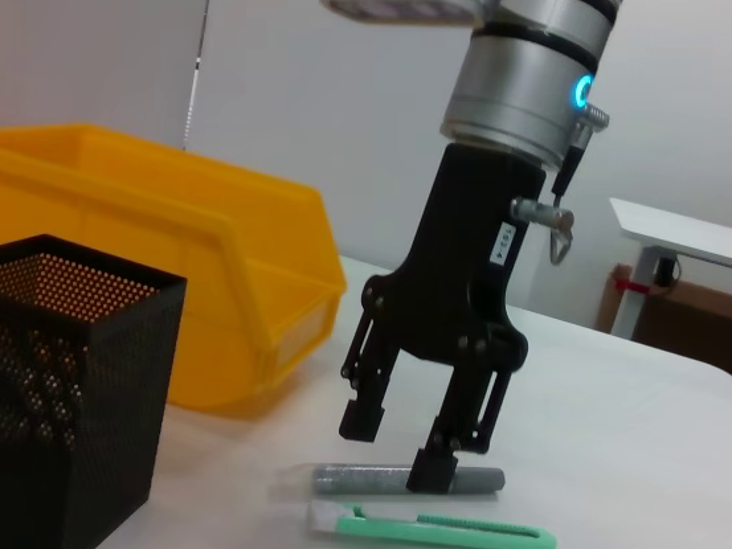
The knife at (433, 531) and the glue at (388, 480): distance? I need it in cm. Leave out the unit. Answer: 4.1
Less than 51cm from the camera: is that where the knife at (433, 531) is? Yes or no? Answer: yes
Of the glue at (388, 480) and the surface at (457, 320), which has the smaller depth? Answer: surface at (457, 320)
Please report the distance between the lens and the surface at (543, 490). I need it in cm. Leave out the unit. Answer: 46.2
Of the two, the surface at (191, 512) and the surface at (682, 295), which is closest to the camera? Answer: surface at (191, 512)
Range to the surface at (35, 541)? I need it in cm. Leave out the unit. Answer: 30.4
